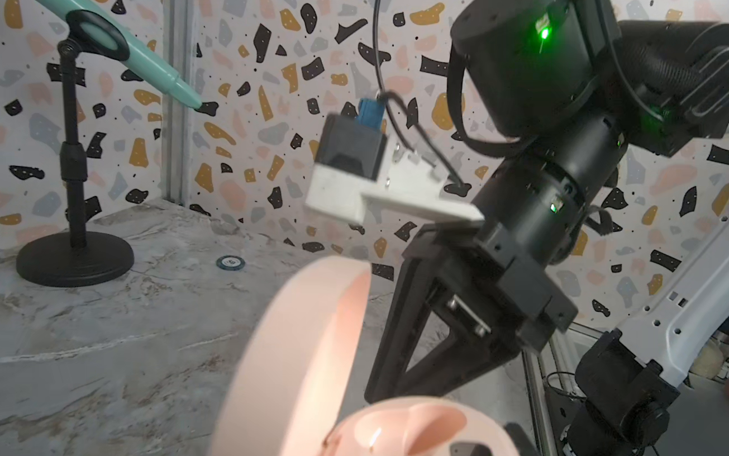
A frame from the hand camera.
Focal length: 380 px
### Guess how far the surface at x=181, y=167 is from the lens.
Around 811 millimetres.

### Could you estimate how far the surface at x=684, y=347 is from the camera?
Around 318 millimetres.

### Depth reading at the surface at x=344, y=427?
Around 80 millimetres.

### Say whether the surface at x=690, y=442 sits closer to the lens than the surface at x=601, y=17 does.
No.

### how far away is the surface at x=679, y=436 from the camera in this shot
Around 468 millimetres.

